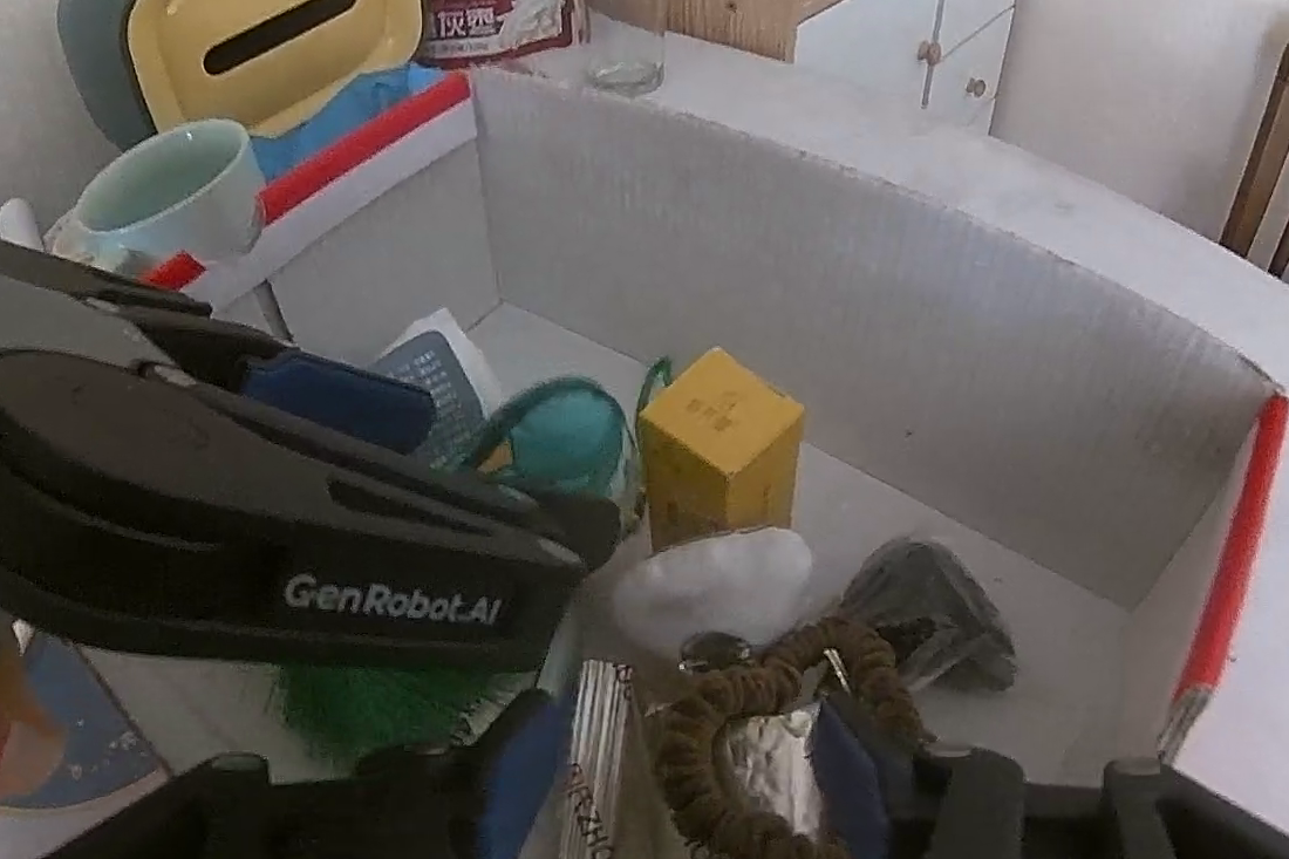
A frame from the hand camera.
- open gripper how much for the yellow carton?
- ~4.1 cm
- What's the distance from my viewpoint to the yellow carton?
- ~21.5 cm
